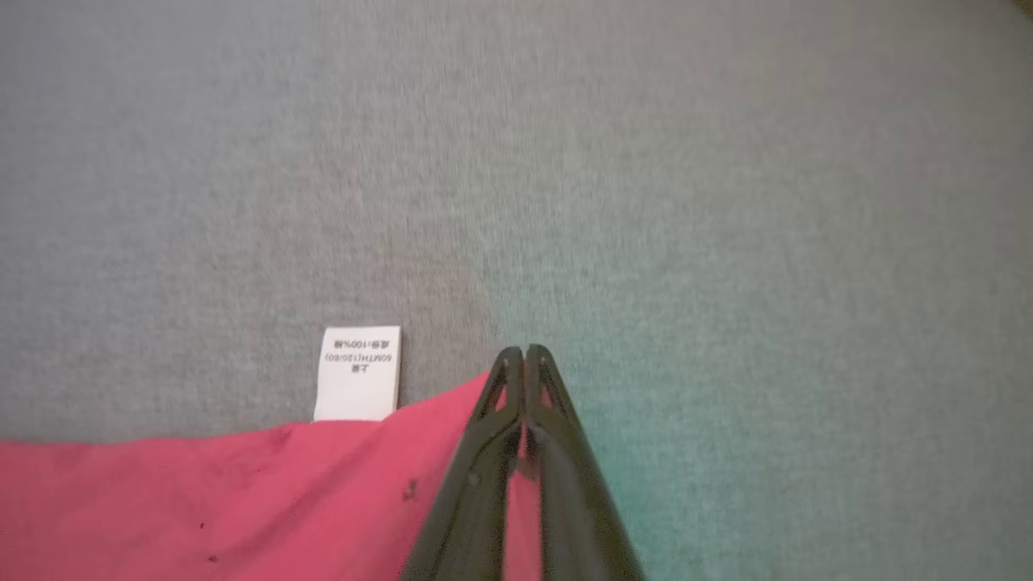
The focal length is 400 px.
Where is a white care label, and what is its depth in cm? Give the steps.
Pixel: (357, 374)
Edges: (355, 420), (359, 327)
Apparent size = sqrt((359 - 355)^2 + (420 - 327)^2) = 93 px
Real size ≈ 3.2 cm
Distance from the camera = focal length * real size / apparent size = 400 * 3.2 / 93 = 13.8 cm
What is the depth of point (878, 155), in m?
0.163
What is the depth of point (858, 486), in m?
0.142
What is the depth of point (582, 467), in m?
0.067
